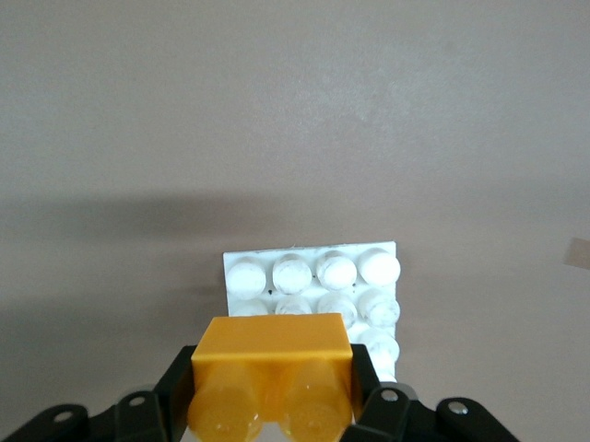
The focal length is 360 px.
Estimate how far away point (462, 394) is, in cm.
30.5
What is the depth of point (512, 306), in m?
0.294
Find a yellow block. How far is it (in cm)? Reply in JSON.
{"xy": [279, 368], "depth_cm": 13.6}
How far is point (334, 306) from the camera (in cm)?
25.6
